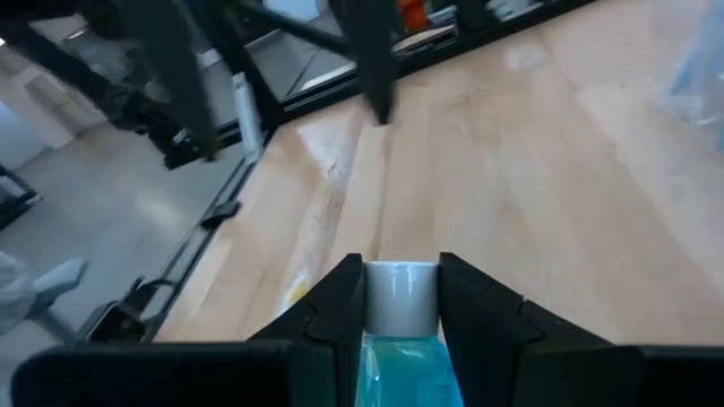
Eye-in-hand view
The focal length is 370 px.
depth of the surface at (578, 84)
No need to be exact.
Maybe 14in.
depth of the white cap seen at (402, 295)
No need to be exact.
Maybe 4in.
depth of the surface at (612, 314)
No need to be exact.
Maybe 7in.
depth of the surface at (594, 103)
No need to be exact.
Maybe 13in.
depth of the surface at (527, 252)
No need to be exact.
Maybe 9in.
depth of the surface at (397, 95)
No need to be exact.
Maybe 21in.
